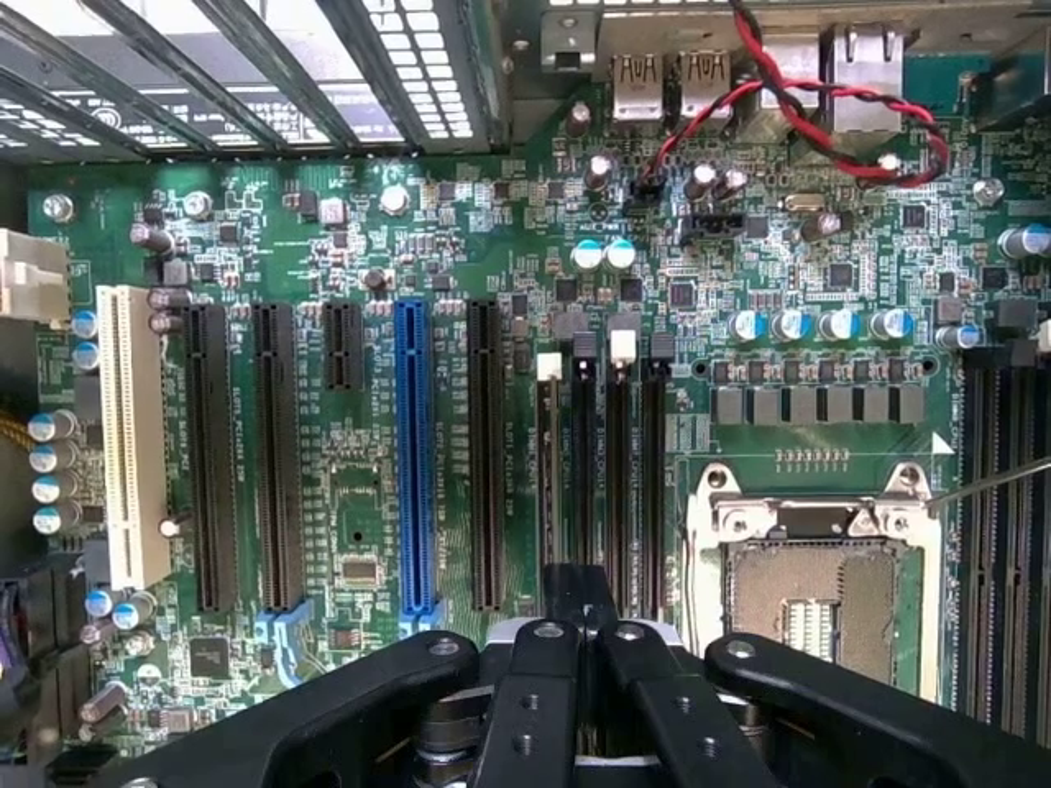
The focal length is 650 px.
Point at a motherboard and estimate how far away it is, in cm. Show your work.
Location: (367, 389)
Opposite edges: (52, 434), (964, 379)
Size in the image = √((964 − 52)² + (434 − 379)²) = 914 px
True size ≈ 26.8 cm
Distance = focal length × true size / size in the image = 650 × 26.8 / 914 = 19.1 cm
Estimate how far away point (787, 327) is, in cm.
18.0
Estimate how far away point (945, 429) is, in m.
0.188
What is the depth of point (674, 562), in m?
0.192
